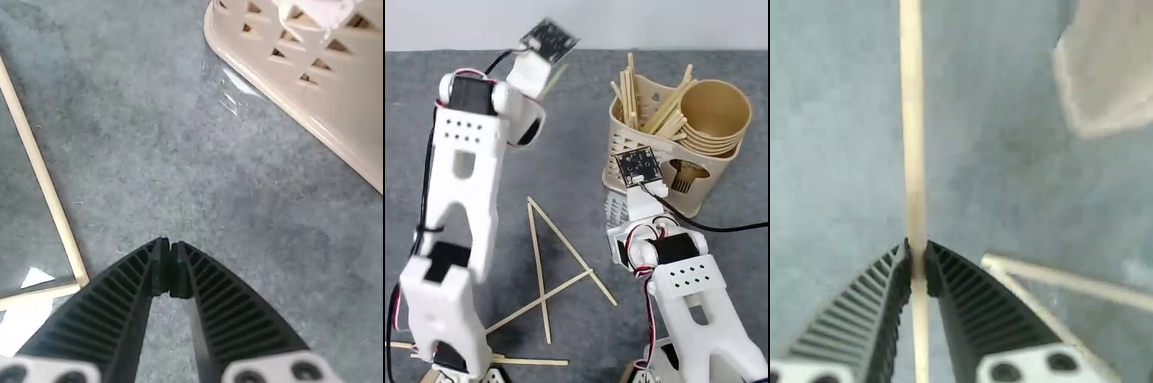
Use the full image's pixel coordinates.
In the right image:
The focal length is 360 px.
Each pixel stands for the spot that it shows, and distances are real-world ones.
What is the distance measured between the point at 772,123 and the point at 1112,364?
1.048 ft

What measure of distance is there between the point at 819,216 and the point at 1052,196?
18.4 cm

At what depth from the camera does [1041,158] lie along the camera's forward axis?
26.4 centimetres

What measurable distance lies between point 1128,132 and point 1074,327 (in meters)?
0.14

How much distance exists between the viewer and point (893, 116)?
279mm

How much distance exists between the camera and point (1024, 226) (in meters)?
0.27

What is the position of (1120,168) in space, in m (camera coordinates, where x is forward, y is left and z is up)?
(0.256, -0.109, 0.016)

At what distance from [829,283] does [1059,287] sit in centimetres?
17.8

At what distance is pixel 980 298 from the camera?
0.326 feet

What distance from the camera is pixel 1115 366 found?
10.06 inches

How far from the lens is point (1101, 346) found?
25.7cm

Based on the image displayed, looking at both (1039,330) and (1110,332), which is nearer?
(1039,330)

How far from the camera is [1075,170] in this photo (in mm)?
261

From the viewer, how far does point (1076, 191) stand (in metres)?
0.26

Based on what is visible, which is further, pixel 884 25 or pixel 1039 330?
pixel 884 25

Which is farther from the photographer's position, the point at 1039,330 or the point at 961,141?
the point at 961,141

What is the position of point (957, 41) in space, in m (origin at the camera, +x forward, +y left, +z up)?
(0.271, 0.003, 0.112)
